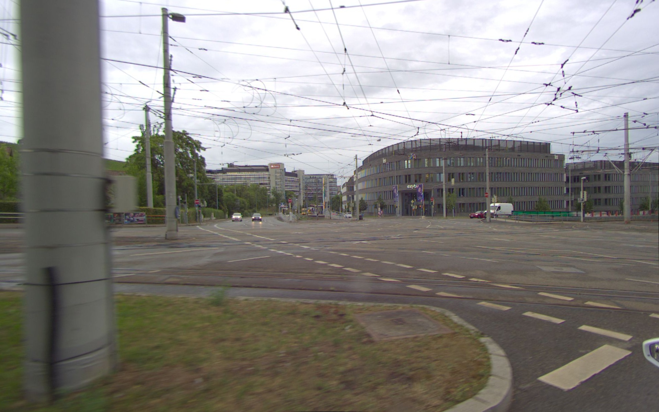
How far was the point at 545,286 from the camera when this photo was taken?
657 cm

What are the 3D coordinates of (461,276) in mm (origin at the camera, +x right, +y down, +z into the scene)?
(2804, 1428, 7333)

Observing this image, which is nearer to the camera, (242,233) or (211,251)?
(211,251)

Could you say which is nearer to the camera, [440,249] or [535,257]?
[535,257]

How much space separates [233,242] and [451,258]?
854 cm

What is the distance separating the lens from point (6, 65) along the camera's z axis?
2.40 m

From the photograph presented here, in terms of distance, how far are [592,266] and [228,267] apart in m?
9.52

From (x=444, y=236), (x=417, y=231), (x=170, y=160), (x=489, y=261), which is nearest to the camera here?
(x=489, y=261)

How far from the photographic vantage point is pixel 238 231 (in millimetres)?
20121

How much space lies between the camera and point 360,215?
57.5 m

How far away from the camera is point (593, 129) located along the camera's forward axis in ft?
81.9

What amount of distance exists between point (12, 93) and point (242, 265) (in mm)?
6461

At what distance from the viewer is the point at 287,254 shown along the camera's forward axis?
10.4 meters

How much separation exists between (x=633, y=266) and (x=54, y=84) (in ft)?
40.5

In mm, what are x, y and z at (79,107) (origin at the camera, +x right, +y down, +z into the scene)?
(-1859, -712, 2483)

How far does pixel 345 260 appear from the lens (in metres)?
9.29

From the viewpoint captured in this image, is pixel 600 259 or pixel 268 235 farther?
pixel 268 235

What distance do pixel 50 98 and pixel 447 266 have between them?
814 centimetres

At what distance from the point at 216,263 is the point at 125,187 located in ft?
21.1

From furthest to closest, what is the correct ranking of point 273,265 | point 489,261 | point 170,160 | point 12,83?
1. point 170,160
2. point 489,261
3. point 273,265
4. point 12,83

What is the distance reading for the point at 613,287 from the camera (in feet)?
21.4

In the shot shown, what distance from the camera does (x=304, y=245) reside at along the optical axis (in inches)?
521

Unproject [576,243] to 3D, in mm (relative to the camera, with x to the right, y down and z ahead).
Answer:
(10500, 1456, 14538)
